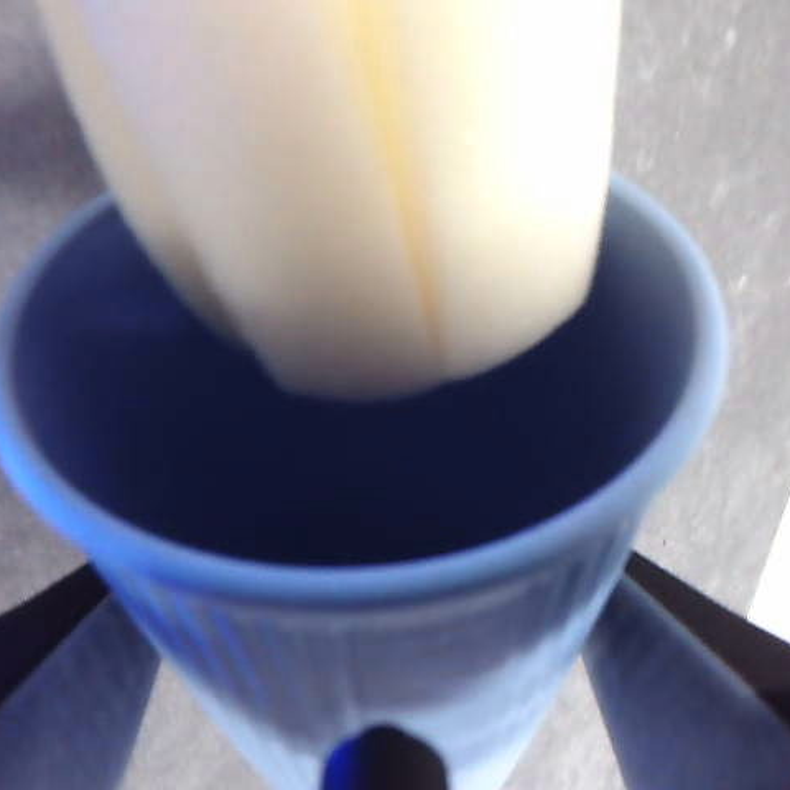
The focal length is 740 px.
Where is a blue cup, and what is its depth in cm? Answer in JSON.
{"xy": [292, 624], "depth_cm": 6.0}
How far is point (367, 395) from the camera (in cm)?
10.3
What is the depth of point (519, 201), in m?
0.085
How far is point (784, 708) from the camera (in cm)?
7.5
